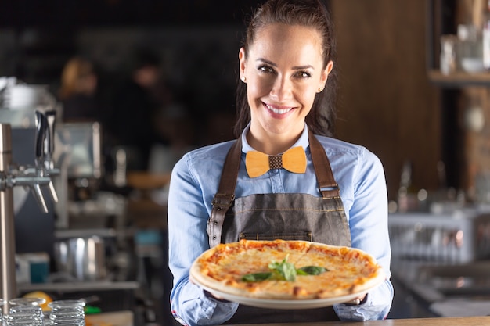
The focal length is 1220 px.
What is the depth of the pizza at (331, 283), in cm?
206.0
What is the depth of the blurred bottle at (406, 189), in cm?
458.0
